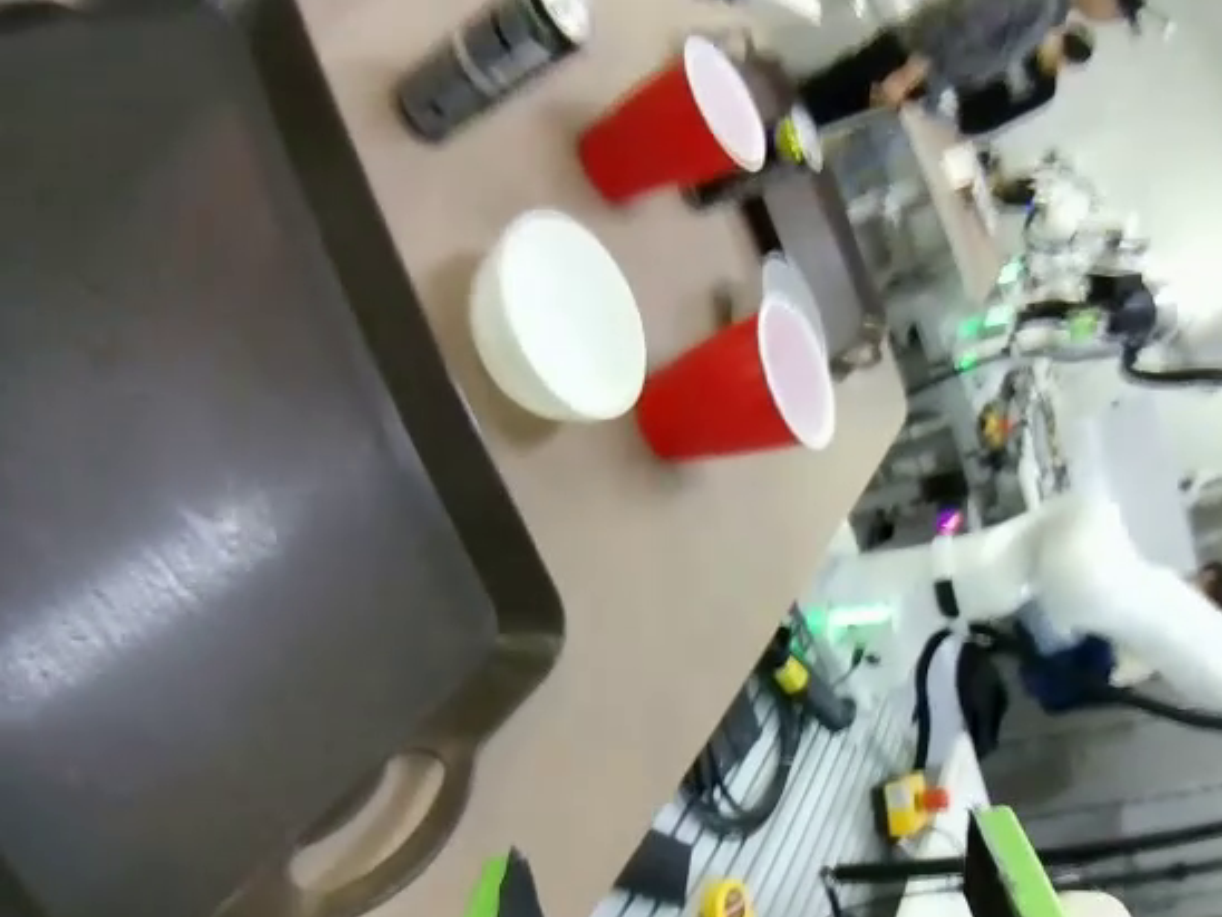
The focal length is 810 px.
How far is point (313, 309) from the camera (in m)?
0.314
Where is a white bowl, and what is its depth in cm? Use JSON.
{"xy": [558, 326], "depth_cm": 41.7}
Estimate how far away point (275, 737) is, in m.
0.265
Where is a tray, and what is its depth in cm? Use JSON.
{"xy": [275, 583], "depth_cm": 27.8}
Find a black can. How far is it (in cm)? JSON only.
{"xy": [493, 56], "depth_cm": 34.8}
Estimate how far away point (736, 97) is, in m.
0.520
